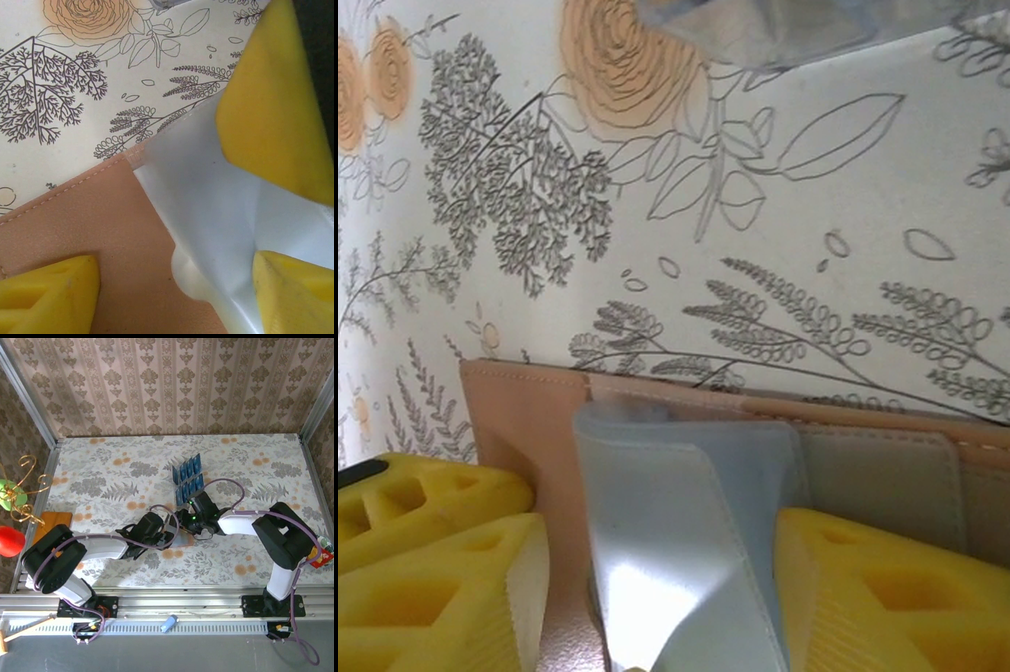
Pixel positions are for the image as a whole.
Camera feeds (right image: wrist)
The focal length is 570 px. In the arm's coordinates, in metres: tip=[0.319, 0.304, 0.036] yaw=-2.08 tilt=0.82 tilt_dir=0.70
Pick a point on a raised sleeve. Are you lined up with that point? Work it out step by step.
Raised sleeve: at (679, 543)
Spot straight below the gripper: (723, 502)
Offset right in the picture ≈ -0.011 m
Offset up in the picture ≈ -0.013 m
Picture right, in the arm's axes = (cos(yaw), sin(yaw)) = (cos(-2.08), sin(-2.08)) = (-0.487, -0.873)
Picture up, in the arm's axes = (-sin(yaw), cos(yaw)) = (0.873, -0.487)
Move = offset right × picture right + offset up × picture up = -0.011 × (-0.487, -0.873) + (-0.013) × (0.873, -0.487) = (-0.006, 0.016) m
Goal = tip + move = (0.319, 0.304) + (-0.006, 0.016) = (0.313, 0.320) m
Length of the move = √((-0.006)² + 0.016²) = 0.017 m
Lined up (within 0.02 m)? 0.017 < 0.02, so yes
